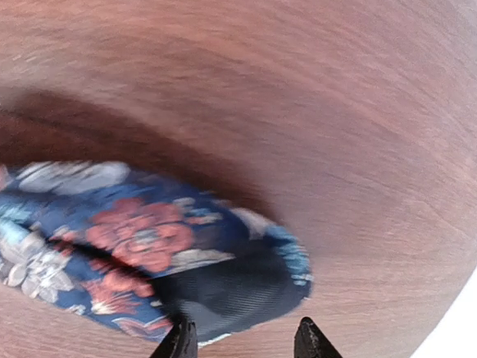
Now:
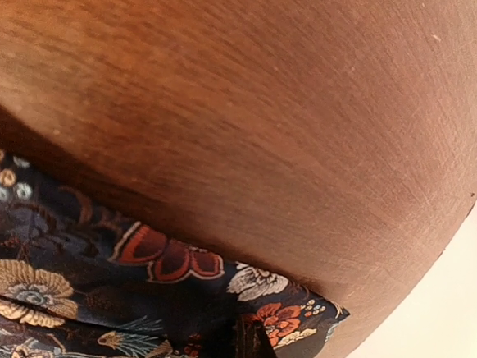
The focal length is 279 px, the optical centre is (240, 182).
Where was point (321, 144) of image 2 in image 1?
[264, 44]
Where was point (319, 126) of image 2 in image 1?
[254, 29]
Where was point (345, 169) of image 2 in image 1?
[303, 65]
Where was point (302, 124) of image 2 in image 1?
[237, 30]
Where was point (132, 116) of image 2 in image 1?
[113, 45]
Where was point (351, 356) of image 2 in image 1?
[433, 339]
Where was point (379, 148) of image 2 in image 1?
[338, 45]
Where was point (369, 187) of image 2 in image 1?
[346, 86]
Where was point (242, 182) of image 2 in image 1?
[200, 80]
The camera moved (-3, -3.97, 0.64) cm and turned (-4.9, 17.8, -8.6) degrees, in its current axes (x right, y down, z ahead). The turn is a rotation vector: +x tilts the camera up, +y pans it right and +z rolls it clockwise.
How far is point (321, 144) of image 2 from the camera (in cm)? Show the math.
In image 1: (264, 44)
Lens distortion: too large to triangulate
Depth by eye ≈ 6.8 cm
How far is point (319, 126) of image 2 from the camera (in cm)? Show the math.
In image 1: (254, 29)
Lens distortion: too large to triangulate
Depth by eye ≈ 6.4 cm
